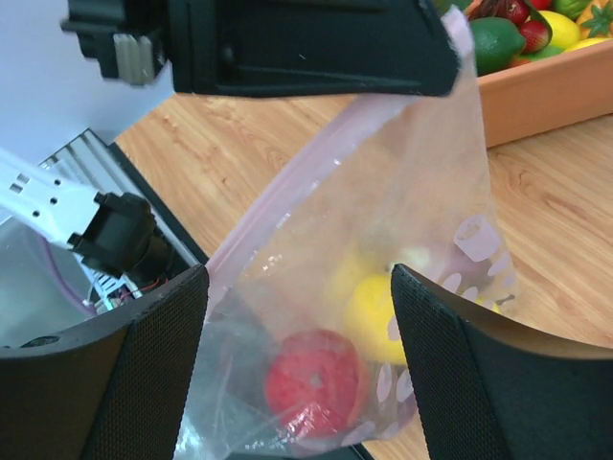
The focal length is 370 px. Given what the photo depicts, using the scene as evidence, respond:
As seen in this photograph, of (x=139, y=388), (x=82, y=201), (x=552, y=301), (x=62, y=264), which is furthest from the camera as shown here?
(x=62, y=264)

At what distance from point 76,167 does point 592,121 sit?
0.770 meters

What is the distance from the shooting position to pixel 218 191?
54.5cm

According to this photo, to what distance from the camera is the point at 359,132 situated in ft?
0.442

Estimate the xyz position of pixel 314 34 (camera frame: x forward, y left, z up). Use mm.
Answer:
(99, -3, 52)

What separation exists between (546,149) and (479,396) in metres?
0.509

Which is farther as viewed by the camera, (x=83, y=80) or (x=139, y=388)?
(x=83, y=80)

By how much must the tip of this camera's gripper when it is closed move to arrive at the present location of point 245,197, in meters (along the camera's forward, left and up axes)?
(0.382, 0.080, 0.064)

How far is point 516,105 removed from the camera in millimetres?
387

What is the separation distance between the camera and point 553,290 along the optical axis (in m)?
0.407

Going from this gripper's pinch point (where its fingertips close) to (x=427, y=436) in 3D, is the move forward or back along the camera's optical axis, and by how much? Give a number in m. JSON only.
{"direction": "back", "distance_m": 0.038}

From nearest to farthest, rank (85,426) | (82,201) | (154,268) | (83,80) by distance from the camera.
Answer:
(85,426) → (82,201) → (154,268) → (83,80)

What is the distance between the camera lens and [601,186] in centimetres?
44.5

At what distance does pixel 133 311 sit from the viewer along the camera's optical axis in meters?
0.097

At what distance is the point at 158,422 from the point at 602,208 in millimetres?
524

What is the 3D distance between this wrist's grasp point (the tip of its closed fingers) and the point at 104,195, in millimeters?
308

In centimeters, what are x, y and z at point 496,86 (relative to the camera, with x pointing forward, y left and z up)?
(34.5, -18.3, 13.3)

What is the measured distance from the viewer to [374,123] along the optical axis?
0.132 meters

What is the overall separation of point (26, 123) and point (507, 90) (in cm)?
66.7

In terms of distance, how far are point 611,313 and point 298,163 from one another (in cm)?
42.7

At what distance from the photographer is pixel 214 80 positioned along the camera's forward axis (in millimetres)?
90

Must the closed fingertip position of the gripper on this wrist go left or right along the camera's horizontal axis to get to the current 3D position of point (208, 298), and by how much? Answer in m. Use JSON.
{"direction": "left", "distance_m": 0.037}

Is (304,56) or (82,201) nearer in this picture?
(304,56)

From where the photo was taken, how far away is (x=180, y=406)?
0.382 feet

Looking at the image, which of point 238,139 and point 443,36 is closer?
point 443,36

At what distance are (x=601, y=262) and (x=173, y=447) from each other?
0.479 metres

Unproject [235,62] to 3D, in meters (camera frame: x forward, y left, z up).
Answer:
(0.098, 0.018, 0.044)
